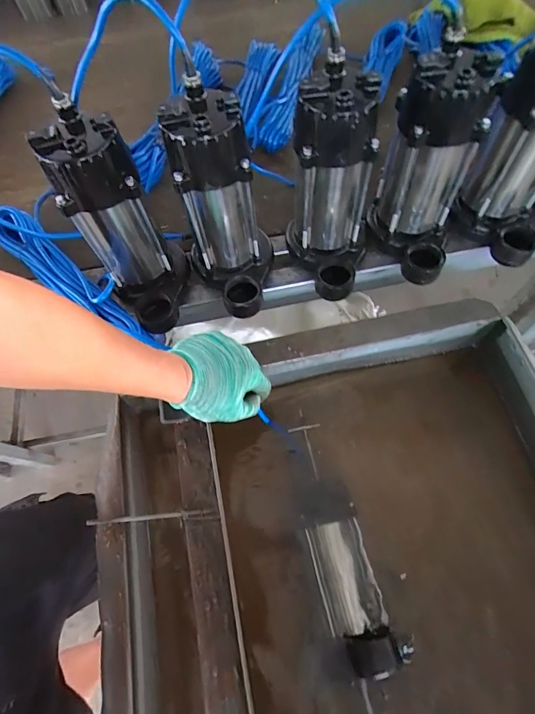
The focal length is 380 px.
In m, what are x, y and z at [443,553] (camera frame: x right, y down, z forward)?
(0.246, 0.275, 0.527)

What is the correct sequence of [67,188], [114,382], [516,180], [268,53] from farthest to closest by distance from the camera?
[268,53], [516,180], [67,188], [114,382]

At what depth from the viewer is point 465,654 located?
466 millimetres

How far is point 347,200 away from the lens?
1.592ft

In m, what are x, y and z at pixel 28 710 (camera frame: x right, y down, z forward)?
(-0.248, 0.366, 0.391)

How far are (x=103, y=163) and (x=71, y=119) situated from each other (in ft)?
0.209

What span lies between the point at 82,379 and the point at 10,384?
4.9cm

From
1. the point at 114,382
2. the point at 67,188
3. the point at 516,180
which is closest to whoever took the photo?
the point at 114,382

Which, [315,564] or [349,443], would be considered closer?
[315,564]

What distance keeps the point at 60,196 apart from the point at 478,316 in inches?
21.95

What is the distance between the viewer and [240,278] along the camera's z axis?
0.534 metres

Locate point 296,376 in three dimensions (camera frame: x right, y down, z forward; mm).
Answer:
(45, 31, 584)

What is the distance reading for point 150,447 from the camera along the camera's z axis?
55.6cm

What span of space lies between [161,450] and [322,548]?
0.269m

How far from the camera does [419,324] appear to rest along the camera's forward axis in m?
0.536

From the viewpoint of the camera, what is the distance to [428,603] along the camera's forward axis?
49.7 centimetres

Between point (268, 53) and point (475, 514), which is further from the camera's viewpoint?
point (268, 53)

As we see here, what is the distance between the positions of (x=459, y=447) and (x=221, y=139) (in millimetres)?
542

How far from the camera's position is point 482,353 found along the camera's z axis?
0.609 m

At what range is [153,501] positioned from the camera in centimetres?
54.0

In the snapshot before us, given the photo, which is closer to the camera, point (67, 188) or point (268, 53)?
point (67, 188)

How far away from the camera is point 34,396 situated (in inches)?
52.14

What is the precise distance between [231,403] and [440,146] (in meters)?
0.389
